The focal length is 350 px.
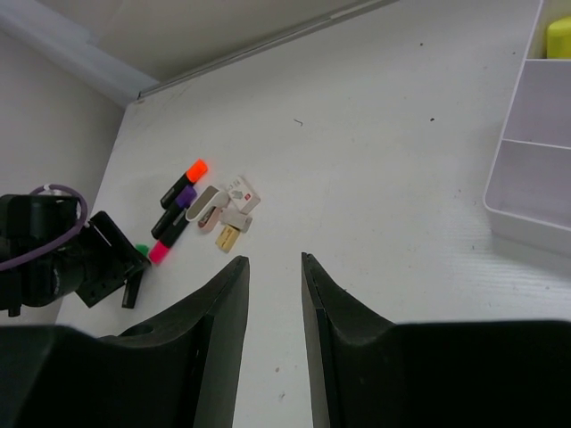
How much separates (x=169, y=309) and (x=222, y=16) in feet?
2.102

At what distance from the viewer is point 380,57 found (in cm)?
45.9

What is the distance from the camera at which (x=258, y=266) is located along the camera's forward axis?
1.493 feet

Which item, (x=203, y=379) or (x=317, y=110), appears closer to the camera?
(x=203, y=379)

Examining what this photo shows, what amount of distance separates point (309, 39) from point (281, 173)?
230mm

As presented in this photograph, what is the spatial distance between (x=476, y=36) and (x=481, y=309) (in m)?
0.302

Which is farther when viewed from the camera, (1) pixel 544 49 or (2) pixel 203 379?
(1) pixel 544 49

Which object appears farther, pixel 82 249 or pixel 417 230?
pixel 82 249

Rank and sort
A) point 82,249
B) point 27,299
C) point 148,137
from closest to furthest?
point 27,299 → point 82,249 → point 148,137

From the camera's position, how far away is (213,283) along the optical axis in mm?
108

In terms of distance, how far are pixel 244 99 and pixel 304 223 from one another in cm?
26.8

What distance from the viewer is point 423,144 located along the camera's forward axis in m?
0.386

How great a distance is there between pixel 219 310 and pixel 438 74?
1.363ft

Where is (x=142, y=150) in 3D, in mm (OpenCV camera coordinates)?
(-295, -135, 715)

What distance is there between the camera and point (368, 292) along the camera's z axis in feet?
1.202

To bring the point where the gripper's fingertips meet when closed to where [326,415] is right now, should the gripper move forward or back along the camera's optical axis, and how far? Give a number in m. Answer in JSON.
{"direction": "back", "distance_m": 0.080}

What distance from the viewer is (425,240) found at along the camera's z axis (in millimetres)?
351

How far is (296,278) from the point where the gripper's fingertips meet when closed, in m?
0.275

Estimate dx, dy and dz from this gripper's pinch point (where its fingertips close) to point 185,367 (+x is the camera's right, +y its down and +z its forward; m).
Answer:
(-0.012, 0.006, -0.092)

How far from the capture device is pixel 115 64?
0.817 m

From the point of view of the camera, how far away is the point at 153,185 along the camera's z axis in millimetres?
648

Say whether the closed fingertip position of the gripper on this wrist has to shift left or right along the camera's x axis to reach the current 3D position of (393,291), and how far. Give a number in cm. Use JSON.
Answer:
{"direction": "right", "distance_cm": 11.2}

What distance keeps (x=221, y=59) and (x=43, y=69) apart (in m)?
0.412

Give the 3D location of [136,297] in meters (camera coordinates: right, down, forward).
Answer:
(-0.243, 0.130, 0.564)

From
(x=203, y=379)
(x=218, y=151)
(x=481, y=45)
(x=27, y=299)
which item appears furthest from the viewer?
(x=218, y=151)

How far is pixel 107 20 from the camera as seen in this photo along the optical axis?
2.215 ft

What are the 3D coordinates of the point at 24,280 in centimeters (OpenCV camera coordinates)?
(-26.7, 6.5, 35.4)
